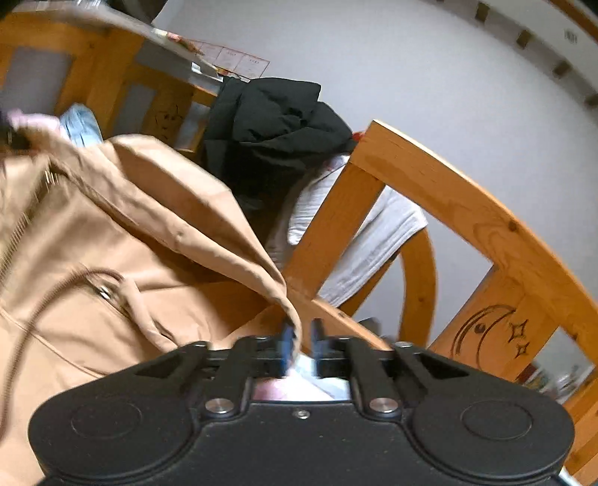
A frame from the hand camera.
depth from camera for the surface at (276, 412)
approx. 5.4 centimetres
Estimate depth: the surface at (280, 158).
approx. 56.7 centimetres
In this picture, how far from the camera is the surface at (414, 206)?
approx. 64.5 centimetres
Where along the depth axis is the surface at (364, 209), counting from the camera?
approx. 28.5 centimetres
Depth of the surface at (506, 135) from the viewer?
approx. 142.0 centimetres
